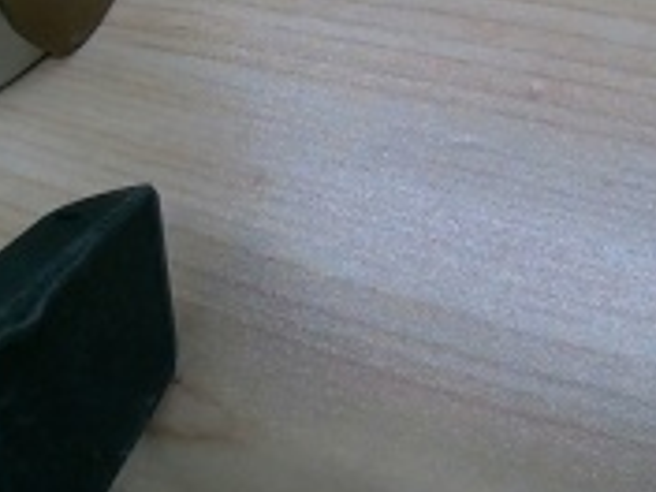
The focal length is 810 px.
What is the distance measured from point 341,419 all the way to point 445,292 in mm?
20

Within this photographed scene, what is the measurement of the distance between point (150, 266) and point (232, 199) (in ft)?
0.094

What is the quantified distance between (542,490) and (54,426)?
0.054 meters

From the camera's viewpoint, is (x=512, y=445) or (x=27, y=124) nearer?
(x=512, y=445)

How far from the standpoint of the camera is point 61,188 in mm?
118

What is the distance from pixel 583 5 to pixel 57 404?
0.092 metres

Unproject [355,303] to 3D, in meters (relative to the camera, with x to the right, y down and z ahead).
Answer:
(0.004, 0.007, 0.105)

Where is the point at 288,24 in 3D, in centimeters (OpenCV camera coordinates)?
(-0.6, -3.4, 12.4)

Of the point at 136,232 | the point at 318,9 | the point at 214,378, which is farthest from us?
the point at 318,9

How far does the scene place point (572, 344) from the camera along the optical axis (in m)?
0.099

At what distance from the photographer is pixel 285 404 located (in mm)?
101

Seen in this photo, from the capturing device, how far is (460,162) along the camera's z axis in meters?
0.111

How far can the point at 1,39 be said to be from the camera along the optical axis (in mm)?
118

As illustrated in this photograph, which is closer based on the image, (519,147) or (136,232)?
(136,232)

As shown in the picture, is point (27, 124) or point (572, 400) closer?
point (572, 400)

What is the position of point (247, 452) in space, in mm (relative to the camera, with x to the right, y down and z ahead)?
(-9, 24, 99)

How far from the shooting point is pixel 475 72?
11.7cm

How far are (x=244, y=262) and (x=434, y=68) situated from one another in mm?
40

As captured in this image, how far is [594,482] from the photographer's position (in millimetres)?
92

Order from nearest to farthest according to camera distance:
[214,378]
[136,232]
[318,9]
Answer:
[136,232] < [214,378] < [318,9]

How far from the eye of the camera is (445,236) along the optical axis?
0.107 metres

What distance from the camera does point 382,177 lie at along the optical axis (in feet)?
0.366

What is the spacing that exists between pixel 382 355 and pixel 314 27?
0.052 m
